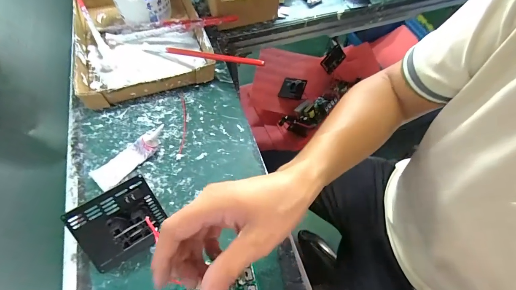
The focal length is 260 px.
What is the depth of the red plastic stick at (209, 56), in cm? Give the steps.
Endpoints: (165, 49), (264, 64)
Real span ~ 18.0 cm
Apparent span = sqrt((264 - 165)**2 + (64 - 49)**2) = 100 px
Depth = focal length * real span / apparent span = 260 * 18.0 / 100 = 46.8 cm
